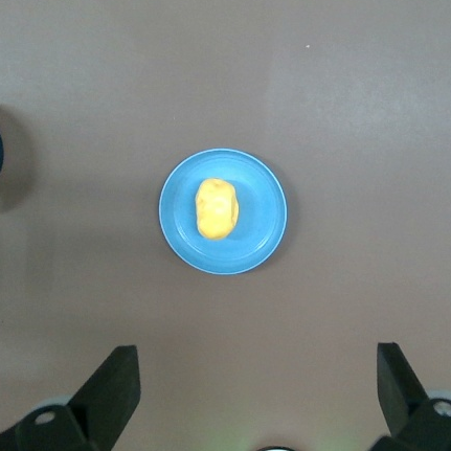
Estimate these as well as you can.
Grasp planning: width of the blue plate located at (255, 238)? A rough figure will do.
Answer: 20 cm
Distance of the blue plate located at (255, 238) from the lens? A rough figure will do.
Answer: 65 cm
